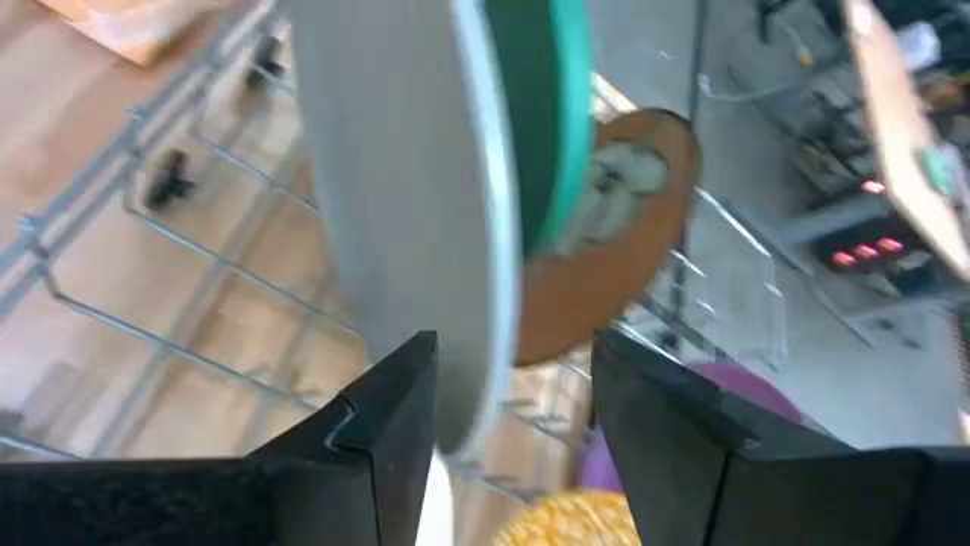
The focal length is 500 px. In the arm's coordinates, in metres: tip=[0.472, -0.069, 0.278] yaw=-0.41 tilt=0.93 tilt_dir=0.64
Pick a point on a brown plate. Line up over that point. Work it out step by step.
Brown plate: at (581, 287)
Where the gripper would land: (262, 438)
Error right in the image ≈ 0.155 m
Error up in the image ≈ 0.093 m
Image right, in the arm's axes = (cos(yaw), sin(yaw)) = (cos(-0.41), sin(-0.41)) = (0.917, -0.399)
Image up, in the arm's axes = (-sin(yaw), cos(yaw)) = (0.399, 0.917)
Move = error right × image right + error up × image up = 0.155 × (0.917, -0.399) + 0.093 × (0.399, 0.917) = (0.179, 0.023) m
New position = tip + move = (0.472, -0.069) + (0.179, 0.023) = (0.651, -0.046) m
Length of the move = √(0.179² + 0.023²) = 0.180 m
Lined up already (within 0.02 m)? 0.180 ≥ 0.02, so no
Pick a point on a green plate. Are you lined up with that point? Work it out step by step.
Green plate: at (540, 35)
Where the gripper would land: (262, 438)
Error right in the image ≈ 0.039 m
Error up in the image ≈ 0.153 m
Image right, in the arm's axes = (cos(yaw), sin(yaw)) = (cos(-0.41), sin(-0.41)) = (0.917, -0.399)
Image up, in the arm's axes = (-sin(yaw), cos(yaw)) = (0.399, 0.917)
Move = error right × image right + error up × image up = 0.039 × (0.917, -0.399) + 0.153 × (0.399, 0.917) = (0.097, 0.125) m
New position = tip + move = (0.472, -0.069) + (0.097, 0.125) = (0.569, 0.056) m
Length of the move = √(0.097² + 0.125²) = 0.158 m
Lined up (within 0.02 m)? 0.158 ≥ 0.02, so no
